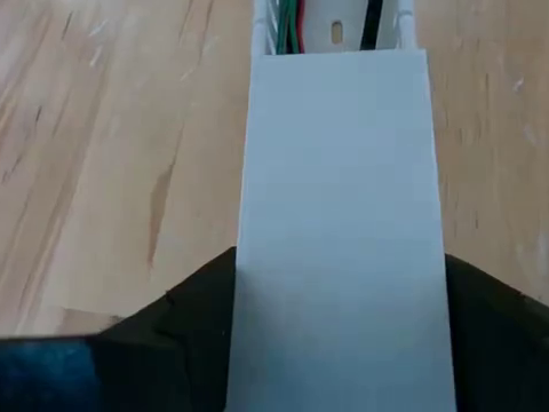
Estimate the camera's range to the flat white cover near (337,206). 86 mm
How far off is the spot at pixel (279,347) from whoever took this picture? 78 mm
what depth is the spot at pixel (427,373) at 73 mm
How far is the spot at pixel (343,192) from where the picture was taken? 87 mm
